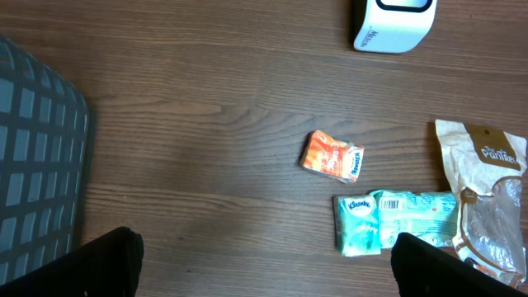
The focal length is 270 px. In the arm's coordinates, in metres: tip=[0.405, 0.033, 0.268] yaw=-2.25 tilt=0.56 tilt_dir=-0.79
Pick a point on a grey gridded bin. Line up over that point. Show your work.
Grey gridded bin: pixel (44, 114)
Going straight down, the gripper lands at: (250, 194)
Offset right in the picture ≈ -0.192 m
Offset up in the picture ≈ 0.077 m
Picture right, in the arm's axes = (cos(yaw), sin(yaw)) = (cos(-2.25), sin(-2.25)) = (-0.628, -0.778)
Picture up, in the arm's axes = (-sin(yaw), cos(yaw)) = (0.778, -0.628)
Move = offset right · picture right + offset up · picture up = -0.192 · (-0.628, -0.778) + 0.077 · (0.778, -0.628) = (0.180, 0.101) m
New position = tip + move = (0.405, 0.033) + (0.180, 0.101) = (0.585, 0.134) m
Length of the move = √(0.180² + 0.101²) = 0.206 m
Lined up before the move (within 0.02 m)? 0.206 ≥ 0.02, so no
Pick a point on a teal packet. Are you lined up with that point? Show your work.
Teal packet: pixel (355, 209)
Going straight down, the gripper lands at: (250, 194)
Offset right in the picture ≈ 0.135 m
Offset up in the picture ≈ -0.017 m
Picture right, in the arm's axes = (cos(yaw), sin(yaw)) = (cos(-2.25), sin(-2.25)) = (-0.628, -0.778)
Picture up, in the arm's axes = (-sin(yaw), cos(yaw)) = (0.778, -0.628)
Move = offset right · picture right + offset up · picture up = 0.135 · (-0.628, -0.778) + (-0.017) · (0.778, -0.628) = (-0.098, -0.094) m
New position = tip + move = (0.405, 0.033) + (-0.098, -0.094) = (0.307, -0.061) m
Length of the move = √((-0.098)² + (-0.094)²) = 0.136 m
Lined up (within 0.02 m)? 0.136 ≥ 0.02, so no
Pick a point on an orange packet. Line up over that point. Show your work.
Orange packet: pixel (332, 157)
Going straight down, the gripper lands at: (250, 194)
Offset right in the picture ≈ 0.105 m
Offset up in the picture ≈ 0.049 m
Picture right, in the arm's axes = (cos(yaw), sin(yaw)) = (cos(-2.25), sin(-2.25)) = (-0.628, -0.778)
Picture up, in the arm's axes = (-sin(yaw), cos(yaw)) = (0.778, -0.628)
Move = offset right · picture right + offset up · picture up = 0.105 · (-0.628, -0.778) + 0.049 · (0.778, -0.628) = (-0.028, -0.112) m
New position = tip + move = (0.405, 0.033) + (-0.028, -0.112) = (0.377, -0.079) m
Length of the move = √((-0.028)² + (-0.112)²) = 0.115 m
Lined up before the move (within 0.02 m)? 0.115 ≥ 0.02, so no
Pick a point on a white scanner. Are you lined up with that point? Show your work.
White scanner: pixel (393, 21)
Going straight down, the gripper lands at: (250, 194)
Offset right in the picture ≈ 0.174 m
Offset up in the picture ≈ 0.219 m
Picture right, in the arm's axes = (cos(yaw), sin(yaw)) = (cos(-2.25), sin(-2.25)) = (-0.628, -0.778)
Picture up, in the arm's axes = (-sin(yaw), cos(yaw)) = (0.778, -0.628)
Move = offset right · picture right + offset up · picture up = 0.174 · (-0.628, -0.778) + 0.219 · (0.778, -0.628) = (0.061, -0.273) m
New position = tip + move = (0.405, 0.033) + (0.061, -0.273) = (0.466, -0.240) m
Length of the move = √(0.061² + (-0.273)²) = 0.280 m
Lined up (within 0.02 m)? 0.280 ≥ 0.02, so no
